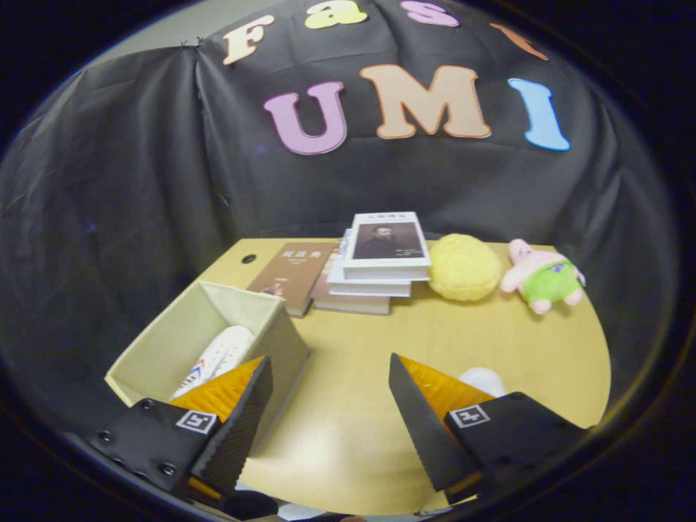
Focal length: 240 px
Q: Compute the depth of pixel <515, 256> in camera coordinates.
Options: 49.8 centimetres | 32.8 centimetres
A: 49.8 centimetres
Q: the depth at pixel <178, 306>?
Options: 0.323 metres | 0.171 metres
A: 0.323 metres
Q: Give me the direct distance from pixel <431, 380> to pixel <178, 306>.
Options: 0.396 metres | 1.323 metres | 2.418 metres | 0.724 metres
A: 0.396 metres
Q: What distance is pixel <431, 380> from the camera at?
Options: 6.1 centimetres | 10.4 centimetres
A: 10.4 centimetres
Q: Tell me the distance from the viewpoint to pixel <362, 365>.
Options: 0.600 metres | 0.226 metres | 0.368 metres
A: 0.368 metres
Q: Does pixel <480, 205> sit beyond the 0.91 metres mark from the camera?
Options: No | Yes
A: No
